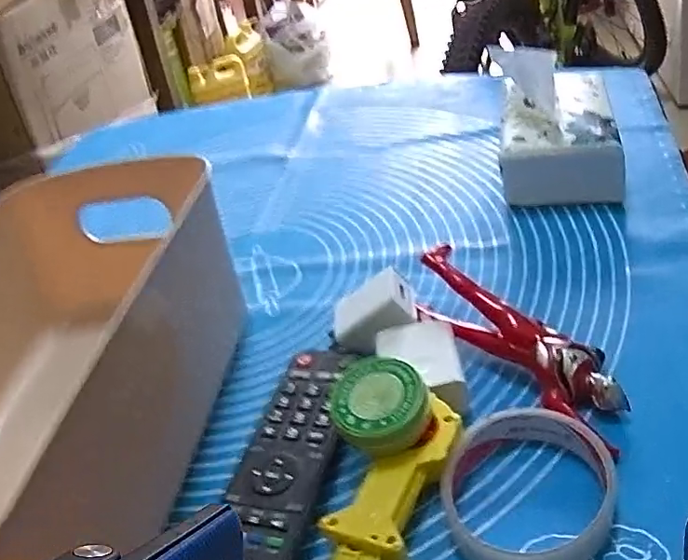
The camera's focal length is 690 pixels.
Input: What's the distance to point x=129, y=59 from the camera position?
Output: approximately 1343 millimeters
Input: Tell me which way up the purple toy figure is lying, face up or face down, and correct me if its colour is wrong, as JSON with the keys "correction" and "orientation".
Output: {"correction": "the toy figure is red and silver, not purple", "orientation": "unclear"}
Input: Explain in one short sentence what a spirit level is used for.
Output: A spirit level is used to check whether a surface is perfectly horizontal or vertical.
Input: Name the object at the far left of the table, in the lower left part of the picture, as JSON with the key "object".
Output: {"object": "open storage bin with a handle hole"}
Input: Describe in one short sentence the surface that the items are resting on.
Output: The items are on a table covered with a blue sheet printed with white curved lines.
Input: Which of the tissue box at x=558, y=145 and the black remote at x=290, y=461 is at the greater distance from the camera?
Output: the tissue box
